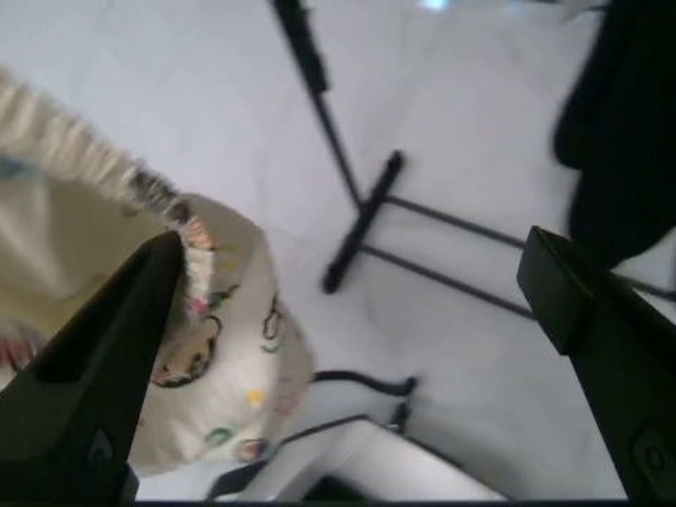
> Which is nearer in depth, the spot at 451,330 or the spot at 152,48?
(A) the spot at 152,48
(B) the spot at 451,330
B
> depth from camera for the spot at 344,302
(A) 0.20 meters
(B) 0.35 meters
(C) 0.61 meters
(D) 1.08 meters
D
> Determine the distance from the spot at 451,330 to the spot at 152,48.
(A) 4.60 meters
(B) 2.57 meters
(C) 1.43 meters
C
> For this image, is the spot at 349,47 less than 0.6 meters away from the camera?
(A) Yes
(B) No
B
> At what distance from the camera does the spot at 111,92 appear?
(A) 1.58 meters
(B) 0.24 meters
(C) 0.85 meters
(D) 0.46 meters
A
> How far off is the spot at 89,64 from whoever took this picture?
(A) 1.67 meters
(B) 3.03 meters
A
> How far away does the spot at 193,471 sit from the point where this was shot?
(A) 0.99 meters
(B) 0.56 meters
A
